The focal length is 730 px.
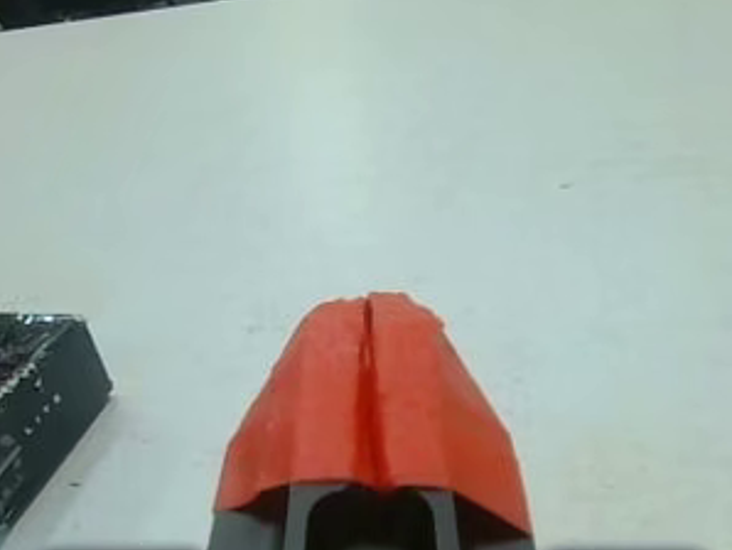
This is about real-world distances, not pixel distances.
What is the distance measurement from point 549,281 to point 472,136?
123 millimetres

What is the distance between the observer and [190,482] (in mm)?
173

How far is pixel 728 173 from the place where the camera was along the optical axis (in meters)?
0.26

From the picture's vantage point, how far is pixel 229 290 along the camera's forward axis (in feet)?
0.82

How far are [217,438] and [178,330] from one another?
0.06m

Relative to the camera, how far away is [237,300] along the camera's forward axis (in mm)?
243

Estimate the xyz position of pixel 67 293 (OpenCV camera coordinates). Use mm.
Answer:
(-109, 7, 270)

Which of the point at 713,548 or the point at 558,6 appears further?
the point at 558,6

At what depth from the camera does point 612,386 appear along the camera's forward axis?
0.575ft

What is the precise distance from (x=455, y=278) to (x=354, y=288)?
3.2 cm

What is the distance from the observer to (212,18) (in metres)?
0.63

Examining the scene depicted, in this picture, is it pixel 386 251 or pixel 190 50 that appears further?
pixel 190 50

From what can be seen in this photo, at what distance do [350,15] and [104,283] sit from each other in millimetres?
352

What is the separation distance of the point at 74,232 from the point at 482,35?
0.870ft

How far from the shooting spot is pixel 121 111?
17.93 inches

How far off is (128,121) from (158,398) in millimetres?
271

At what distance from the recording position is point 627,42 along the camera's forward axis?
1.307 feet

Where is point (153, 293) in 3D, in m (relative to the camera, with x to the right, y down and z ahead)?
(-0.074, 0.007, 0.258)

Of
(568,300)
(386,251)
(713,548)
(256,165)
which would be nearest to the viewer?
(713,548)

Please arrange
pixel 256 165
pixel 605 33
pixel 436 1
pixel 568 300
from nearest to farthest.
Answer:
pixel 568 300 < pixel 256 165 < pixel 605 33 < pixel 436 1

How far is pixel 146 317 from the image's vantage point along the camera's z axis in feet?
0.80

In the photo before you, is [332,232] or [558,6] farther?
[558,6]

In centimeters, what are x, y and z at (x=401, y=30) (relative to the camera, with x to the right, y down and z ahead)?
(2.3, -15.4, 49.7)
